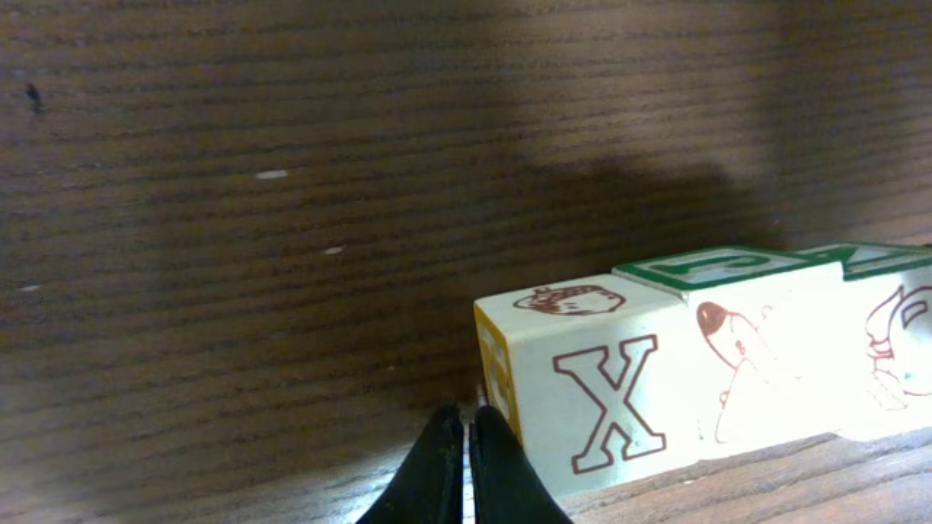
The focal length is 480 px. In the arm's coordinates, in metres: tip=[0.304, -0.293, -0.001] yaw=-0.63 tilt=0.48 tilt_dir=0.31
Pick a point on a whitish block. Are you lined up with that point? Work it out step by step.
Whitish block: at (587, 354)
Going straight down, the gripper lands at: (455, 416)
Error right in the image ≈ 0.015 m
Error up in the image ≈ 0.021 m
Image right, in the arm's axes = (cos(yaw), sin(yaw)) = (cos(-0.63), sin(-0.63)) = (0.808, -0.589)
Image up, in the arm's axes = (-sin(yaw), cos(yaw)) = (0.589, 0.808)
Move = error right × image right + error up × image up = 0.015 × (0.808, -0.589) + 0.021 × (0.589, 0.808) = (0.024, 0.008) m
New position = tip + move = (0.304, -0.293) + (0.024, 0.008) = (0.328, -0.285) m
Distance to move = √(0.024² + 0.008²) = 0.025 m
Lined up (within 0.02 m)? 0.025 ≥ 0.02, so no
